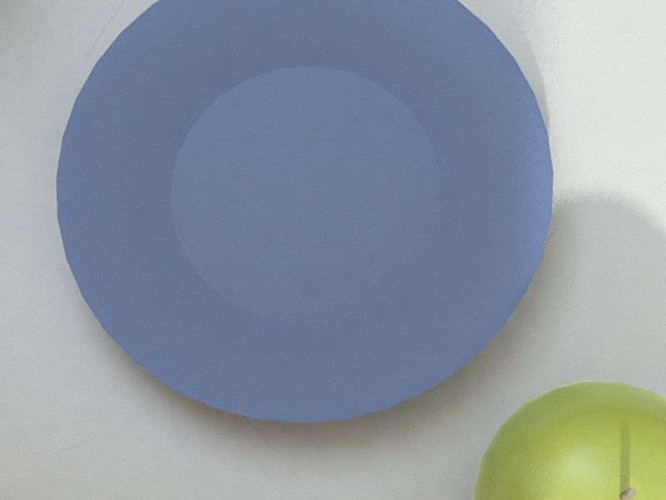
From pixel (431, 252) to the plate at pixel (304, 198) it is 5 cm.
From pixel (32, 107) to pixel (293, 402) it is 14 cm.
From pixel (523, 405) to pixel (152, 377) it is 12 cm.
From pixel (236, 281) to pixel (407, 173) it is 7 cm.
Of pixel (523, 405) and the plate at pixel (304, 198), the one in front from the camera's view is pixel (523, 405).
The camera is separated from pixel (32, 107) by 47 cm.
